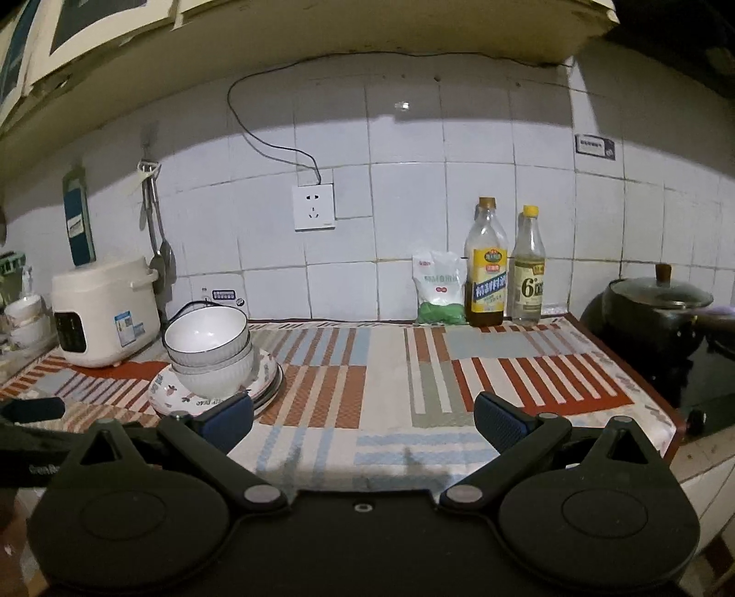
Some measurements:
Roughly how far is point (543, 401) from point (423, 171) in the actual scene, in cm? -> That's roughly 48.7 cm.
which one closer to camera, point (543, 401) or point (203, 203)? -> Point (543, 401) is nearer the lens.
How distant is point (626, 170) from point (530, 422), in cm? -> Straight line: 85.4 cm.
